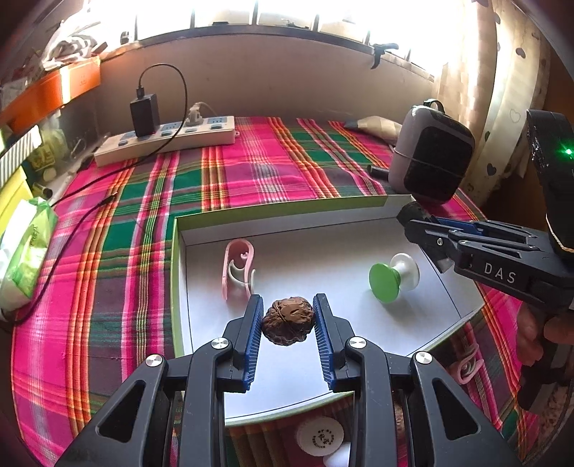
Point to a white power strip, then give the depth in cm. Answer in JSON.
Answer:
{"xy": [165, 138], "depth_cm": 27.4}

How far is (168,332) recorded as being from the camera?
0.13m

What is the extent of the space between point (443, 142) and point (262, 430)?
1.107ft

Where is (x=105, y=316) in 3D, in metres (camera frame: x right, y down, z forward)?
(-0.147, 0.058, 0.128)

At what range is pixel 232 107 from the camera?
1.418 feet

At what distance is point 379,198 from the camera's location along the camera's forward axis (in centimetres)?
20.7

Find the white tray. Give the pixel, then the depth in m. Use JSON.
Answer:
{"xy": [287, 212], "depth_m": 0.187}

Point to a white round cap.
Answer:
(319,437)

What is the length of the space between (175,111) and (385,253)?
0.51 metres

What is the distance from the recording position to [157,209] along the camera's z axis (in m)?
0.21

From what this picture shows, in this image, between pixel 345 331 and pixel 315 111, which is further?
pixel 315 111

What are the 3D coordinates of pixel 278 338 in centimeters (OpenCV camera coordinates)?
(-0.4, 4.5, 10.0)

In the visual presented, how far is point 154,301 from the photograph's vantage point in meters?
0.15

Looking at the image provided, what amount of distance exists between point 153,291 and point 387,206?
24.0cm

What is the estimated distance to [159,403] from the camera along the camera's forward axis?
48 mm

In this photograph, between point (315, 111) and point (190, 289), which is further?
point (315, 111)

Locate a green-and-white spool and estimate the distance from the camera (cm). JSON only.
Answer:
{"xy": [391, 278], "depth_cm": 15.2}

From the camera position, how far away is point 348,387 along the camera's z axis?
6.5 cm

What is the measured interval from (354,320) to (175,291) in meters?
0.13

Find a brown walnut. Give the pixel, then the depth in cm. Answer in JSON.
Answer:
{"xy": [288, 320], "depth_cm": 9.5}

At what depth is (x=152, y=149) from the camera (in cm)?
27.8

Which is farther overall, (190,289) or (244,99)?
(244,99)

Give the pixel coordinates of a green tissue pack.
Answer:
(25, 248)
